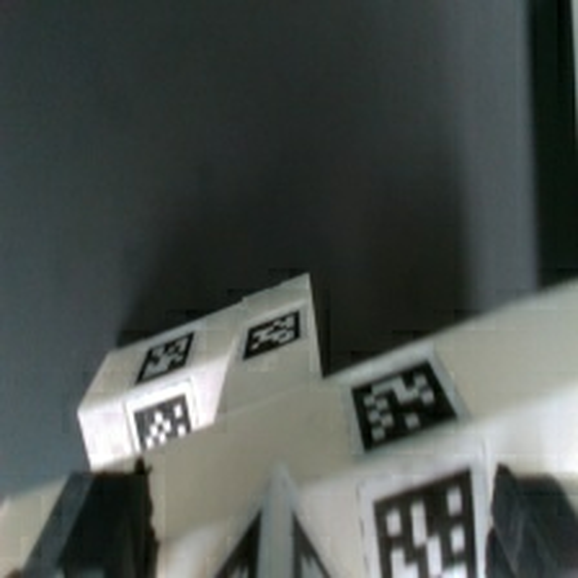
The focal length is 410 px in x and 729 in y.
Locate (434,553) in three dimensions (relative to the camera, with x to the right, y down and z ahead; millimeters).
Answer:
(30, 33, 88)

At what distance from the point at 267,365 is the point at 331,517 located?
2.25 inches

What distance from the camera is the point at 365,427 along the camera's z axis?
9.6 centimetres

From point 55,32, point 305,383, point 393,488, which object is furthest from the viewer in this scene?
point 55,32

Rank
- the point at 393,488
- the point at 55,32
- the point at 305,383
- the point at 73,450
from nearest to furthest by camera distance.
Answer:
the point at 393,488
the point at 305,383
the point at 55,32
the point at 73,450

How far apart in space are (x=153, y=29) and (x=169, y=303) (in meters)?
0.069

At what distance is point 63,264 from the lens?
19.0 cm

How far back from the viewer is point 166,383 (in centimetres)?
16.4

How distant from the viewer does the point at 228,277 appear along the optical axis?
0.629 feet

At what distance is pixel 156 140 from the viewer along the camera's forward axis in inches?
7.20

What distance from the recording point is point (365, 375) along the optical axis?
0.110m

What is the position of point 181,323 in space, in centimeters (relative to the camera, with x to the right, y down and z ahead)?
(-5.3, 1.1, 19.5)

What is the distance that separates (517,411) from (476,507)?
0.014m

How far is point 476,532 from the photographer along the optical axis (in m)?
0.088

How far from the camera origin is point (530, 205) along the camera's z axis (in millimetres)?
188

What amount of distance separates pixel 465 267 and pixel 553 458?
11.2cm

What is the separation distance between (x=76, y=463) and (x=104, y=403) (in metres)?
0.056

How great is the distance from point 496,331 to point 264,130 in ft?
0.365

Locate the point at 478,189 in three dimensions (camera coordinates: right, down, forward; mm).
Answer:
(85, -24, 187)

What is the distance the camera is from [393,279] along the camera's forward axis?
0.632ft

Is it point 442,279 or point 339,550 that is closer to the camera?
point 339,550

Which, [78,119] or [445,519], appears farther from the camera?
[78,119]

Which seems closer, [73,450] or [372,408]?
[372,408]
